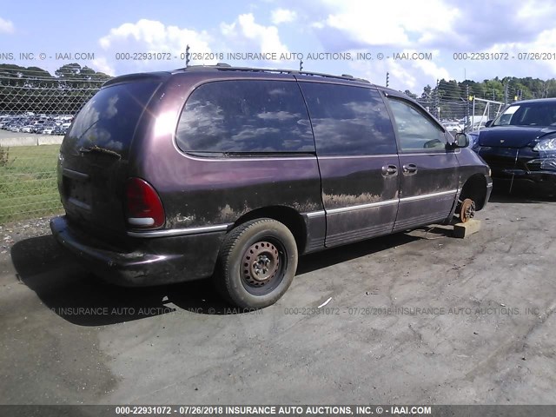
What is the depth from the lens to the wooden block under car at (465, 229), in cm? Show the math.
Opposite edges: (452, 233), (480, 224)
Physical size across the view ≈ 38.3 cm
Size in pixels = √((480 − 452)² + (233 − 224)²) = 29 px
Focal length ≈ 450 px
Distance from the camera = focal length × physical size ÷ size in pixels = 450 × 38.3 ÷ 29 = 594.3 cm
